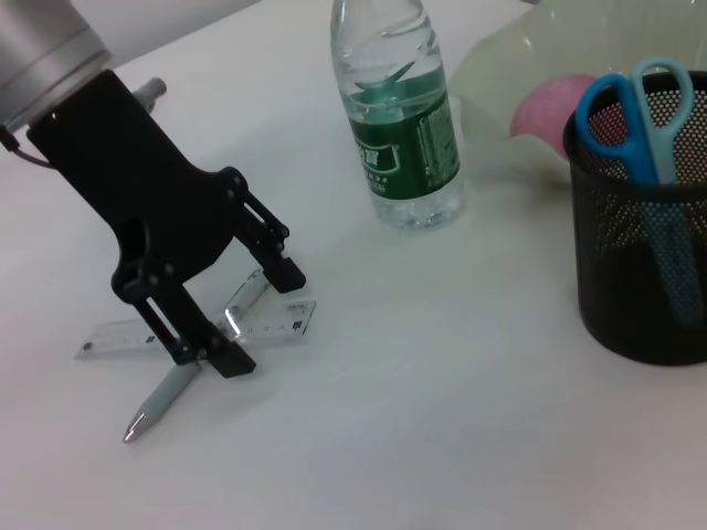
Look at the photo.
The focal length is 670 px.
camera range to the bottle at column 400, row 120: 36.9 centimetres
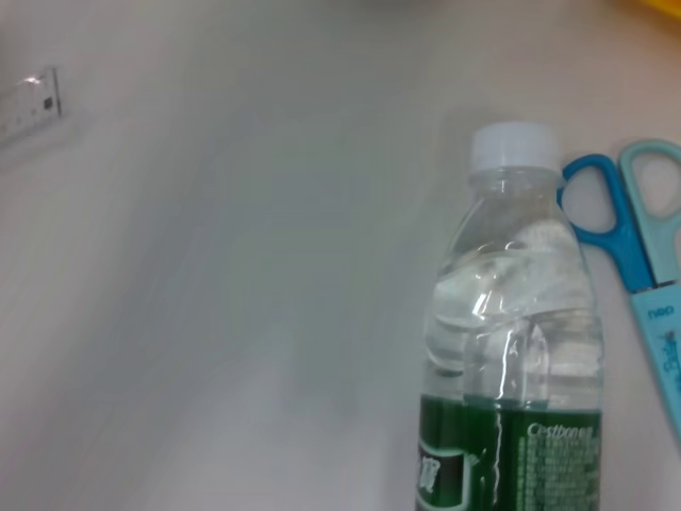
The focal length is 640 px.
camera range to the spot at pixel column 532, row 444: 20.3 centimetres
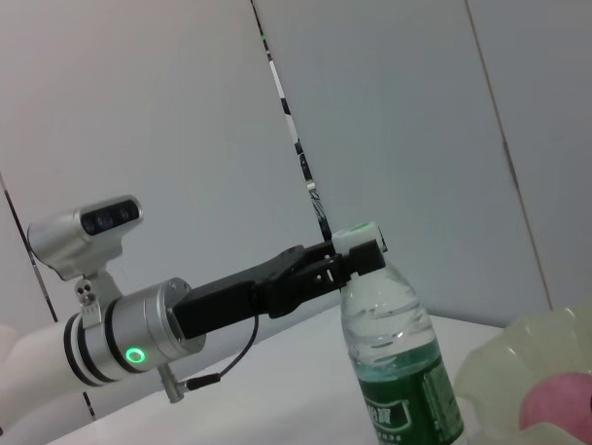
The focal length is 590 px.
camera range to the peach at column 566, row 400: 37.6 centimetres
